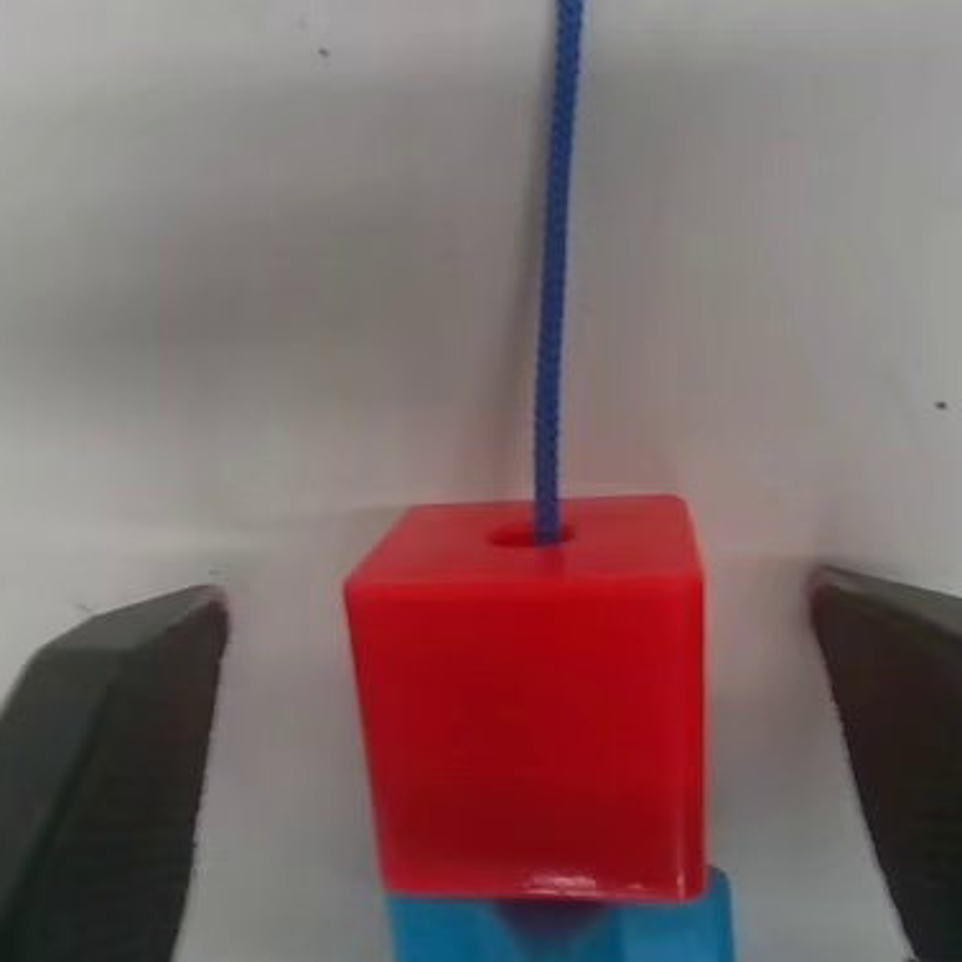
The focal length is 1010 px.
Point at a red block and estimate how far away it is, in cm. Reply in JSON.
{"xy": [530, 675], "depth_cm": 8.0}
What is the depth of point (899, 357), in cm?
9.7
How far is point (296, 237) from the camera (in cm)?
10.3
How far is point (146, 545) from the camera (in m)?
0.114
